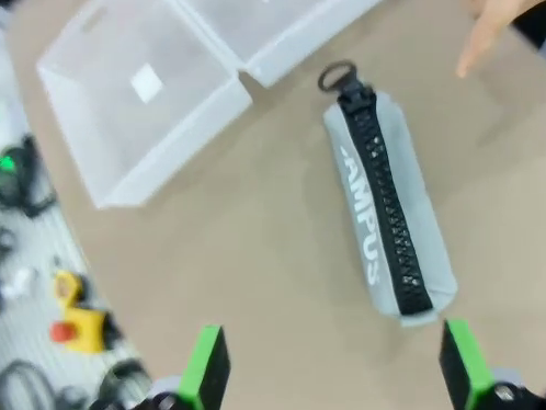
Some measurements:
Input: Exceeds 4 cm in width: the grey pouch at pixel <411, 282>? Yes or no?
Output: yes
